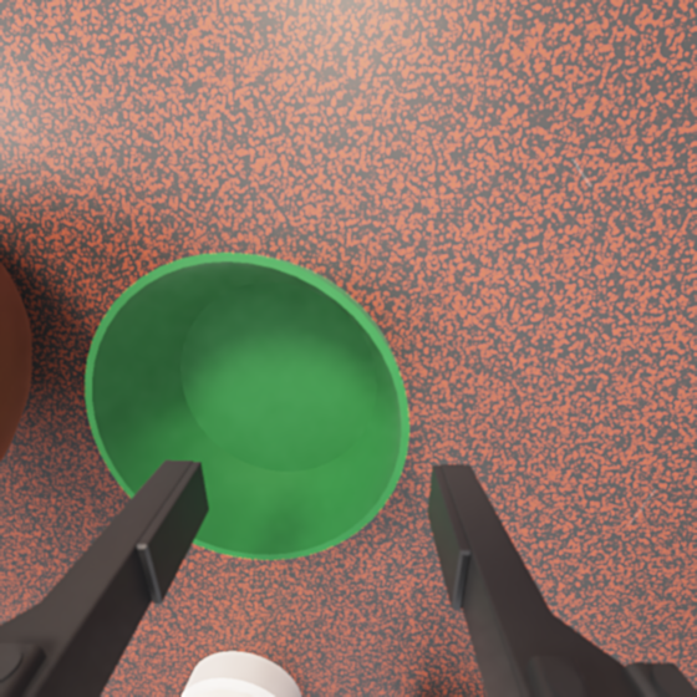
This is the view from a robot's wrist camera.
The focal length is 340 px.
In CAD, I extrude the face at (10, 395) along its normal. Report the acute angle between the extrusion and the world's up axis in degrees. 62
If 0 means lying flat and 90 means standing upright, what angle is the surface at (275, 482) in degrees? 66
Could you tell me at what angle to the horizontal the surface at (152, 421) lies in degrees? 76
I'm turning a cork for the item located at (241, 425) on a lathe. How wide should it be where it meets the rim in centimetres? 13
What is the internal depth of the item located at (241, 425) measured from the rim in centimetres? 5
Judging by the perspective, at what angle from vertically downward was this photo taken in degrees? 16
